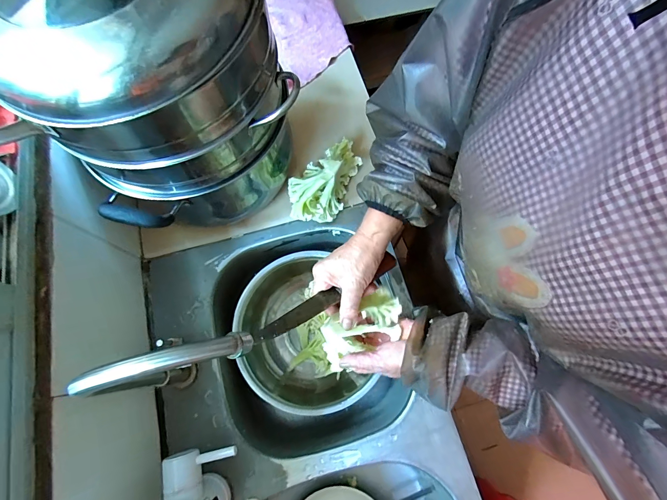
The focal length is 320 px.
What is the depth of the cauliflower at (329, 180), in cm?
53.6
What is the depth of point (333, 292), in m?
0.412
